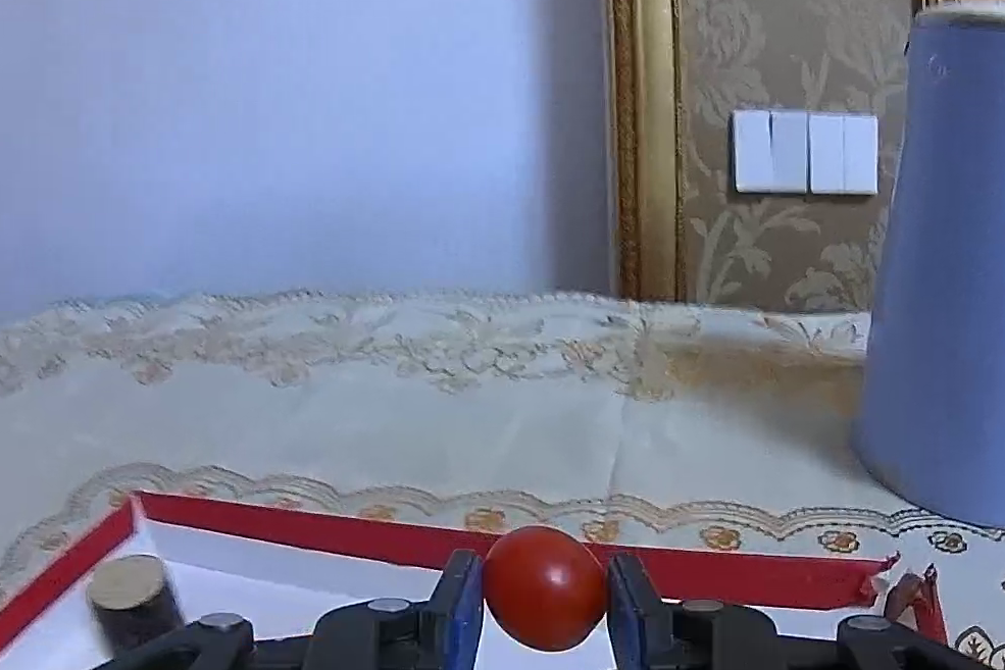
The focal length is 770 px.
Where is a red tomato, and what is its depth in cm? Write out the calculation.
Pixel: (545, 587)
Edge pixels: (492, 548), (594, 627)
Size in the image = √((594 - 492)² + (627 - 548)²) = 129 px
Real size ≈ 2.4 cm
Depth = focal length × real size / size in the image = 770 × 2.4 / 129 = 14.3 cm
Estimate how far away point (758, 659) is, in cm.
8.2
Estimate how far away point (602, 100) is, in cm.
86.1
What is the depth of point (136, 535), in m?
0.301
